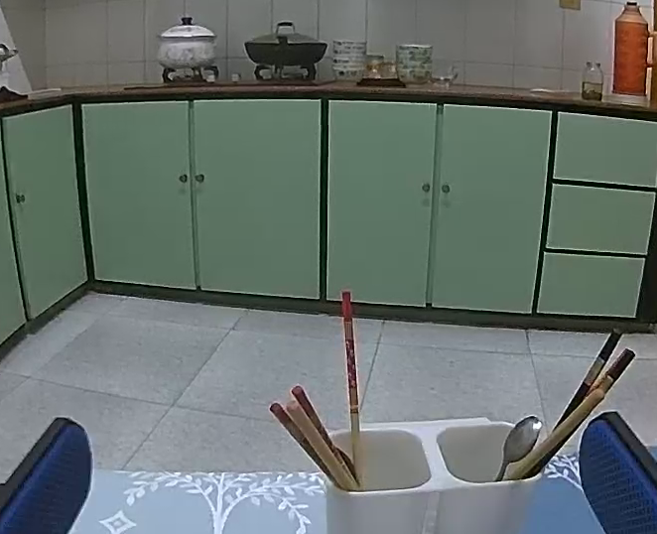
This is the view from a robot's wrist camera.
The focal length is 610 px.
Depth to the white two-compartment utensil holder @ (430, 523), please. Roughly 0.4 m.
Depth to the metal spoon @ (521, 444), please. Roughly 0.4 m.
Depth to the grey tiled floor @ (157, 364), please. Roughly 1.8 m.
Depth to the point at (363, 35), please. Roughly 2.3 m.
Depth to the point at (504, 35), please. Roughly 2.2 m.
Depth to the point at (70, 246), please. Roughly 2.1 m.
